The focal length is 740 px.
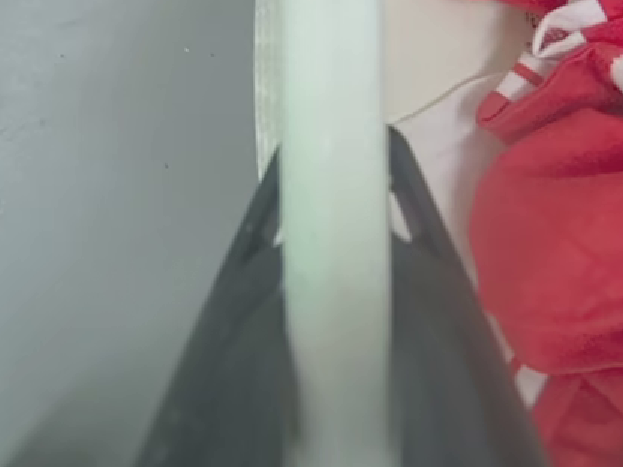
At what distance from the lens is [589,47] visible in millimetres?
233

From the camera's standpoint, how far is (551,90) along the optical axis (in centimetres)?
24.4

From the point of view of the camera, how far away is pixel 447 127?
26.4 cm

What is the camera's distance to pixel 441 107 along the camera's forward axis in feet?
0.872

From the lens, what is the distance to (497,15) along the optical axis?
0.270 m

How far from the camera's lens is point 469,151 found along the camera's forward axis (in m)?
0.265
